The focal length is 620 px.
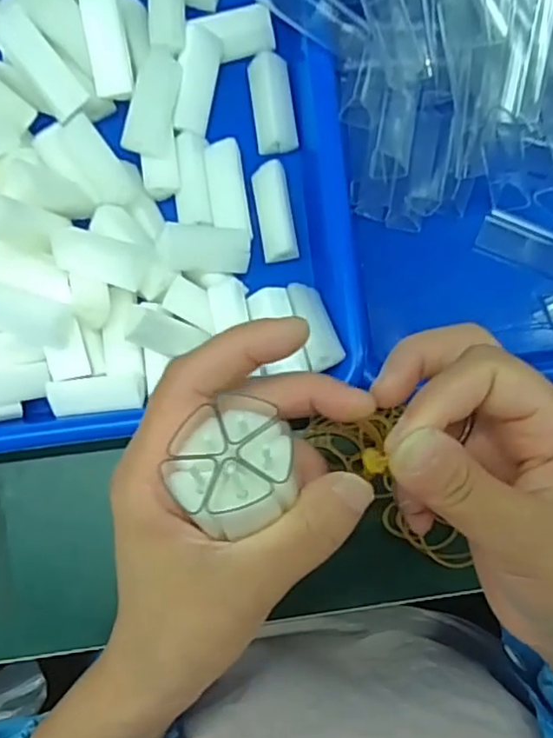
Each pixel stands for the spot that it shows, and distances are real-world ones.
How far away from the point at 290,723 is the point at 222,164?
27.3cm

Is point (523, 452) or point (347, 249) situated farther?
point (347, 249)

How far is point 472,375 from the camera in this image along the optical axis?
199 mm

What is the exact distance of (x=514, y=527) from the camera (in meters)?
0.191

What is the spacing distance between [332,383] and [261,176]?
16.0cm

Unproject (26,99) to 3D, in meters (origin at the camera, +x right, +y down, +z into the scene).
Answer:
(-0.120, -0.124, 0.333)

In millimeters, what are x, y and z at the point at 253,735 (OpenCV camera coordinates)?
(-10, 159, 244)

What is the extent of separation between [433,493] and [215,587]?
76 millimetres

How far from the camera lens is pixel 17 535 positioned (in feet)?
1.062

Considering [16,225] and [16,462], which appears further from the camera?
[16,462]

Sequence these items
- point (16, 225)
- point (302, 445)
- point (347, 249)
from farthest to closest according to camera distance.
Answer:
point (347, 249), point (16, 225), point (302, 445)

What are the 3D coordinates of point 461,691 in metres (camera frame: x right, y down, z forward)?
(0.092, 0.159, 0.279)

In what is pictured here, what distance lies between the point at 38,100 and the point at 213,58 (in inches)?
3.49

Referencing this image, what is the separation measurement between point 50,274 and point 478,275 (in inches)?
8.71

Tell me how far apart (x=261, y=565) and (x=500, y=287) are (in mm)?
229

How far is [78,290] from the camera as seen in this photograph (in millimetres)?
308

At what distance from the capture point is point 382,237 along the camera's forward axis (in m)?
0.351

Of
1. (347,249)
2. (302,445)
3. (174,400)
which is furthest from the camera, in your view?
(347,249)

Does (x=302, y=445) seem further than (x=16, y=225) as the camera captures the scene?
No

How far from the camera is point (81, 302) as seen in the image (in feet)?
1.000

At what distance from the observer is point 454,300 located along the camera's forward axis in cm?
35.9

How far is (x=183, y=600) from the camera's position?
0.642ft

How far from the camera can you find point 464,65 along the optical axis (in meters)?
0.332
